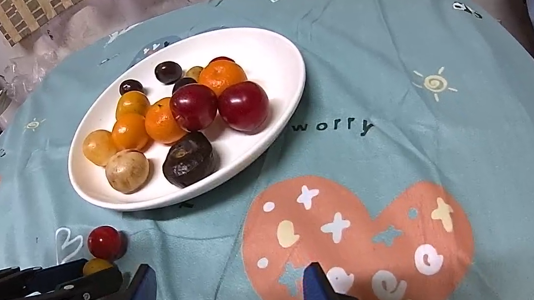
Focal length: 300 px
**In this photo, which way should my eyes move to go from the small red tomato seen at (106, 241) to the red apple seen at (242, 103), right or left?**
right

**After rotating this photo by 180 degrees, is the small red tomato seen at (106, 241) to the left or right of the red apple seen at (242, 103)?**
right

